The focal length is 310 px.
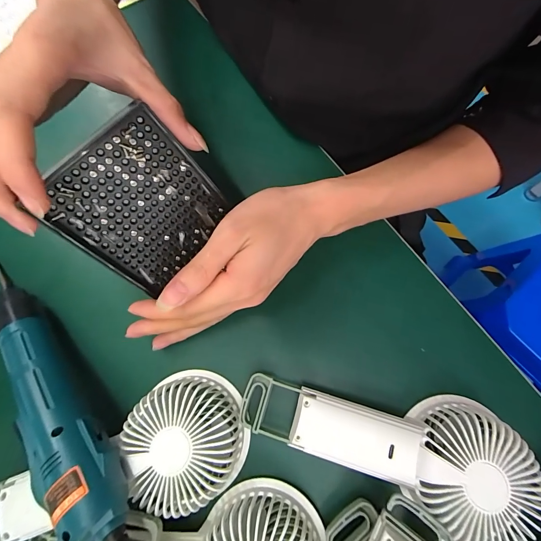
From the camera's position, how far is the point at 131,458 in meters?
0.218

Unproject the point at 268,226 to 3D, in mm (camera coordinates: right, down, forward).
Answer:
(0, -31, 206)

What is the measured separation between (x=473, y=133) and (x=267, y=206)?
0.190m

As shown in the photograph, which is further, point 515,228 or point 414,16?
point 515,228

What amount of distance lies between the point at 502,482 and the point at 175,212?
0.273 meters

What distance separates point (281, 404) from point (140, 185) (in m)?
0.202

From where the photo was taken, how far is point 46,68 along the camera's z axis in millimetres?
153

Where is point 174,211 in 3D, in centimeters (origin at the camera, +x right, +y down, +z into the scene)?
(-6.7, -4.3, 22.1)

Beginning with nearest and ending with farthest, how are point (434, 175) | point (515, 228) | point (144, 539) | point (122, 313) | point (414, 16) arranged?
point (414, 16), point (144, 539), point (434, 175), point (122, 313), point (515, 228)

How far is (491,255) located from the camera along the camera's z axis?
912mm

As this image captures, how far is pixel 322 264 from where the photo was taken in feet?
0.929

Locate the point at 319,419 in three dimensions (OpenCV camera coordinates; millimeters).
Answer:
(35, 104, 220)

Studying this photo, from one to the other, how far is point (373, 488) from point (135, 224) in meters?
0.256

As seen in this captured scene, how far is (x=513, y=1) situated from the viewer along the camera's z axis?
15.3 cm

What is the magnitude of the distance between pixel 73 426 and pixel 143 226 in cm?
13.5

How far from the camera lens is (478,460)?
19.3cm

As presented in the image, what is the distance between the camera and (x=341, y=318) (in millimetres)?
276

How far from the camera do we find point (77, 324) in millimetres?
285

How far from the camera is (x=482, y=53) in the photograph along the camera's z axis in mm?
190

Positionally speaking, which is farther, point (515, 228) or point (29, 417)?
point (515, 228)

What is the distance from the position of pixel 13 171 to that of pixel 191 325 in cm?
13.8

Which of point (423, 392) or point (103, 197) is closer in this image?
point (103, 197)

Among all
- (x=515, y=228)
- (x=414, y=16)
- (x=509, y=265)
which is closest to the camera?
(x=414, y=16)
